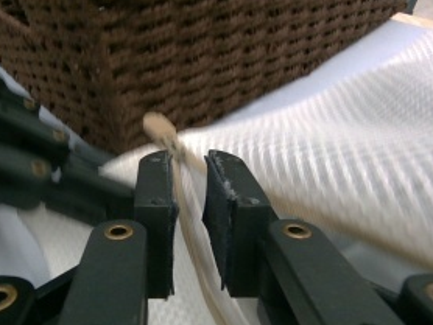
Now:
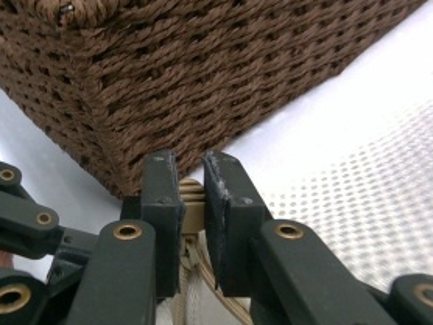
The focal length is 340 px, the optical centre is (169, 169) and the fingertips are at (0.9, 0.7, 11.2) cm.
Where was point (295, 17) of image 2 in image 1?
[269, 18]
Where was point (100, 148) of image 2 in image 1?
[101, 113]
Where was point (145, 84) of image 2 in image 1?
[144, 57]
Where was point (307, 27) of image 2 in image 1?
[280, 28]
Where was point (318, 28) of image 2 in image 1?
[289, 30]
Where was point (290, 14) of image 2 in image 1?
[265, 15]
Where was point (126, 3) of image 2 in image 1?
out of view
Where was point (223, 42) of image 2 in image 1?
[209, 30]
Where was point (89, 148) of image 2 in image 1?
[91, 115]
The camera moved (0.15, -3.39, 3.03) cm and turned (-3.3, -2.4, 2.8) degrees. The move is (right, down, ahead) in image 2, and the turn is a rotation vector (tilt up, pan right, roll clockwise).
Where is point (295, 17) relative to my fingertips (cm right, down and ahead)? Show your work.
Match in image 1: (269, 18)
Lens distortion: small
Without the rotation = (269, 18) rotated by (3.3, 2.4, -2.8) degrees = (279, -14)
Shift in y = -14 - 17 = -31 px
Pixels from centre = -14 - 169 = -183 px
Depth = (focal length × move down - pixels from centre × move ahead) / shift = (340 × (-3.39) - (-183) × 3.03) / (-31) = (-1152.6 - (-554.49)) / (-31) = -598.11 / (-31) = 19.3 cm
Right of the camera = (x - centre x) × depth / focal length = (295 - 169) × 19.3 / 340 = 7.2 cm
Down from the camera = (y - centre y) × depth / focal length = (17 - 169) × 19.3 / 340 = -8.6 cm
From the fingertips = (right, down, depth) - fingertips = (7.2, -8.6, 19.3) - (0.9, 0.7, 11.2) = (6.3, -9.3, 8.1) cm
Between the fingers? no
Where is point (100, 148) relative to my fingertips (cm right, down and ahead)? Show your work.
Match in image 1: (101, 113)
Lens distortion: small
Without the rotation = (101, 113) rotated by (3.3, 2.4, -2.8) degrees = (112, 96)
Shift in y = 96 - 148 = -52 px
Pixels from centre = 96 - 169 = -73 px
Depth = (focal length × move down - pixels from centre × move ahead) / shift = (340 × (-3.39) - (-73) × 3.03) / (-52) = (-1152.6 - (-221.19)) / (-52) = -931.41 / (-52) = 17.9 cm
Right of the camera = (x - centre x) × depth / focal length = (100 - 169) × 17.9 / 340 = -3.6 cm
Down from the camera = (y - centre y) × depth / focal length = (148 - 169) × 17.9 / 340 = -1.1 cm
From the fingertips = (right, down, depth) - fingertips = (-3.6, -1.1, 17.9) - (0.9, 0.7, 11.2) = (-4.5, -1.8, 6.7) cm
Between the fingers? no
